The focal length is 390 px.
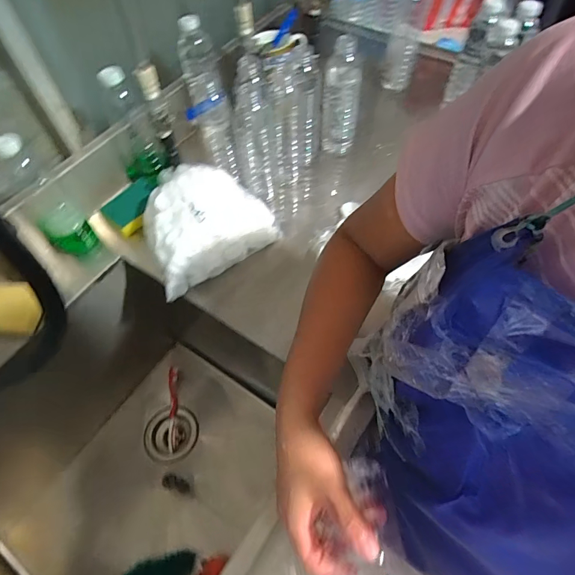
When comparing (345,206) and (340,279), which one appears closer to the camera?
(340,279)

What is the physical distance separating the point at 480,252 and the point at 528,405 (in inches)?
3.79

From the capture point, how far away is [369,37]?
100.7cm

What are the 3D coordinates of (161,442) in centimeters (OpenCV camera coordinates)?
(-28.4, 35.1, 87.1)

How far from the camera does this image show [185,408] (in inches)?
34.51

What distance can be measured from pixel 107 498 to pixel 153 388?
25.0 centimetres

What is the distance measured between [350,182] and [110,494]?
842 millimetres

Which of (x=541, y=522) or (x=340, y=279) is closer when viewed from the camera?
(x=541, y=522)

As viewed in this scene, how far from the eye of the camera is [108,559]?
0.836 metres

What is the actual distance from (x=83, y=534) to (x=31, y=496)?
13.7cm

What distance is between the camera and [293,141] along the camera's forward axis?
2.303ft

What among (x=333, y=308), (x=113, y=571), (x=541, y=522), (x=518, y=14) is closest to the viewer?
(x=541, y=522)

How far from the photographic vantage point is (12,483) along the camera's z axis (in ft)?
2.510

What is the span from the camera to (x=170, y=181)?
0.624 m

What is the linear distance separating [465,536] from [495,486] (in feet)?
0.208

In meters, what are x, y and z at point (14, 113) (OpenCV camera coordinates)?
(-0.447, -0.284, 0.631)

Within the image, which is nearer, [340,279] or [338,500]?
[338,500]

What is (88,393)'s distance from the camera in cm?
85.5

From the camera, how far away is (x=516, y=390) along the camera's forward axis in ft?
0.729

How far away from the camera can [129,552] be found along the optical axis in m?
0.857

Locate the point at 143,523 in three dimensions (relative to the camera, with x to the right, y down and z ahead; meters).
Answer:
(-0.330, 0.541, 0.884)

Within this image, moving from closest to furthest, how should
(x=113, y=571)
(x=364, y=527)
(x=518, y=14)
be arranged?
(x=364, y=527) < (x=518, y=14) < (x=113, y=571)

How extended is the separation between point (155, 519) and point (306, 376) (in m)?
0.783
